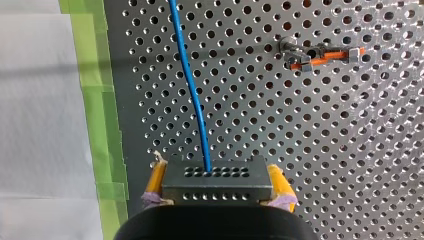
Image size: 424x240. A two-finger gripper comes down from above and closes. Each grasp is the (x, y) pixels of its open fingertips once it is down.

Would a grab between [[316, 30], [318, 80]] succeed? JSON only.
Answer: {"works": true}

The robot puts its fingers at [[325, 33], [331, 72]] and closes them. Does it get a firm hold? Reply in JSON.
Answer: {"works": true}

